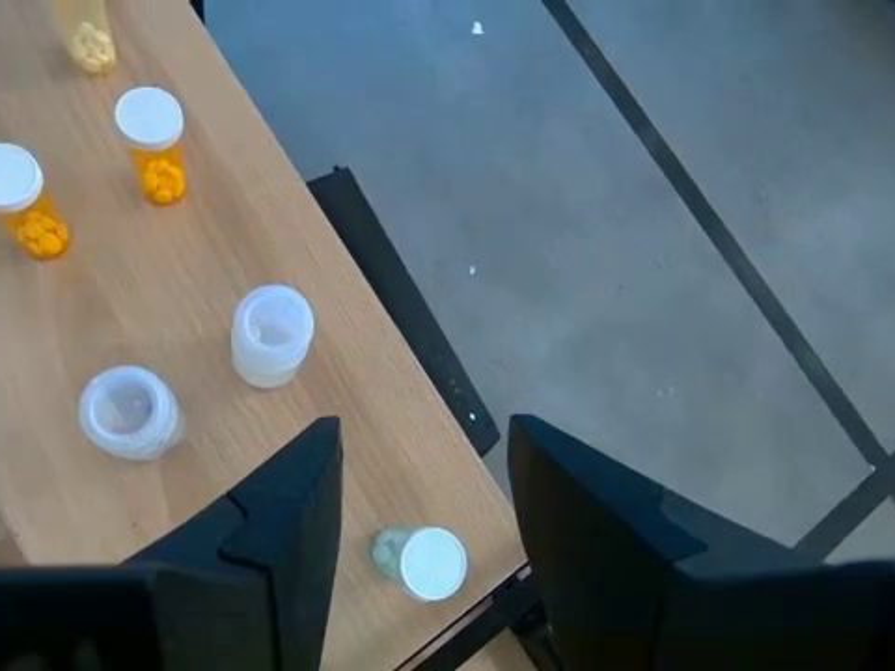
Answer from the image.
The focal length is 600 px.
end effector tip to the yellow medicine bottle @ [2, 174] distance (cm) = 20.9
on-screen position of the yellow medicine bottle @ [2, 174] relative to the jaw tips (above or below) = above
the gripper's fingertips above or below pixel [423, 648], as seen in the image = above
